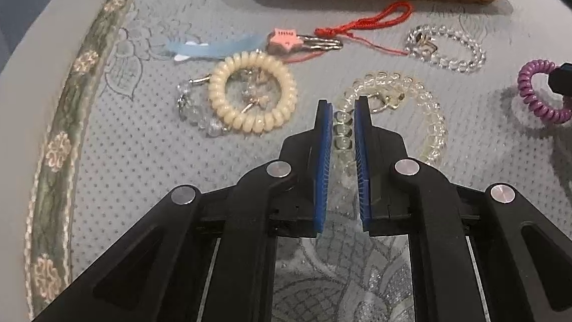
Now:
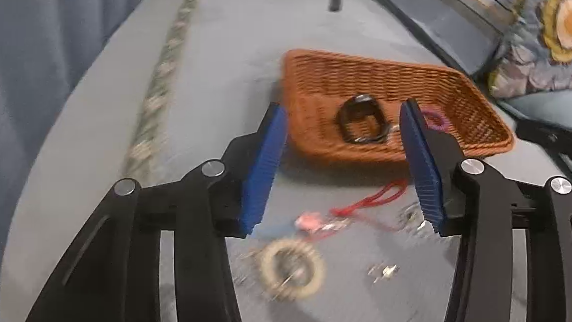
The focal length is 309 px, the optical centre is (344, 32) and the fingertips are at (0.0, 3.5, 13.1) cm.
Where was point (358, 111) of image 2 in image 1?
out of view
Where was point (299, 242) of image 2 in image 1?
[265, 56]
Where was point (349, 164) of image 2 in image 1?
out of view
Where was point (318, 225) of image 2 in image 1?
[297, 42]
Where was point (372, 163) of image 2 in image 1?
out of view
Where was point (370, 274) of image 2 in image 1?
[367, 102]
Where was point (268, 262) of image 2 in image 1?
[224, 84]
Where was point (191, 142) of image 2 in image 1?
out of view
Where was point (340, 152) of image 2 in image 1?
out of view
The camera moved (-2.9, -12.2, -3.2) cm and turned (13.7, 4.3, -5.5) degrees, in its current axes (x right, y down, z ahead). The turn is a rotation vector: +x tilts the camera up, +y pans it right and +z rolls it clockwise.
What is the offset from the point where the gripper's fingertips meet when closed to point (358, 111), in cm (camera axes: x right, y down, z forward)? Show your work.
Match in image 1: out of view, so can't triangulate
Depth by eye ≈ 36.6 cm
Right of the camera ≈ 1.7 cm
Down from the camera ≈ 9.6 cm
From the fingertips = (right, down, depth) - fingertips = (1.7, 9.6, 36.6) - (0.0, 3.5, 13.1) = (1.7, 6.1, 23.5) cm
Is that point where the fingertips would close? no
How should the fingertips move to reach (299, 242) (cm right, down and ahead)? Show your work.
Match in image 1: (265, 56)
Lens distortion: too large to triangulate
Depth by eye ≈ 21.5 cm
Right of the camera ≈ -3.8 cm
Down from the camera ≈ 17.7 cm
From the fingertips = (right, down, depth) - fingertips = (-3.8, 17.7, 21.5) - (0.0, 3.5, 13.1) = (-3.8, 14.2, 8.4) cm
Is that point where the fingertips would close? no
